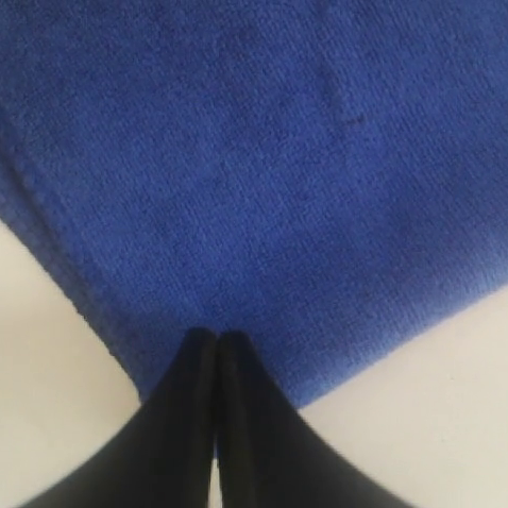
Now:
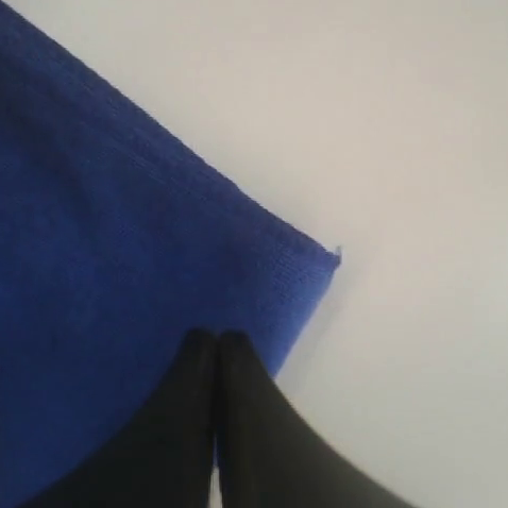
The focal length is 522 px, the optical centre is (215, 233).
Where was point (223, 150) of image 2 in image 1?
out of view
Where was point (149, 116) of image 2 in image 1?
out of view
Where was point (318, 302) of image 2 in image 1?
out of view
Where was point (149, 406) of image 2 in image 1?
on the gripper
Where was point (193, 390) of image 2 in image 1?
on the gripper
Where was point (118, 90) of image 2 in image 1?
out of view
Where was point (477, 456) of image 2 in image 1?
out of view
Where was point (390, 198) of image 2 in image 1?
out of view
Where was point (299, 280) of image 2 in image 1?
out of view
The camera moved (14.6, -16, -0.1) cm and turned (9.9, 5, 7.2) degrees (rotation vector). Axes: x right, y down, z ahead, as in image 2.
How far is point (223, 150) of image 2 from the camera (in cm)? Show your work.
Match in image 1: out of view, so can't triangulate
Estimated depth ≈ 16.0 cm
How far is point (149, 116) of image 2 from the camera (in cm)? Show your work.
Match in image 1: out of view, so can't triangulate
Estimated depth ≈ 15.8 cm
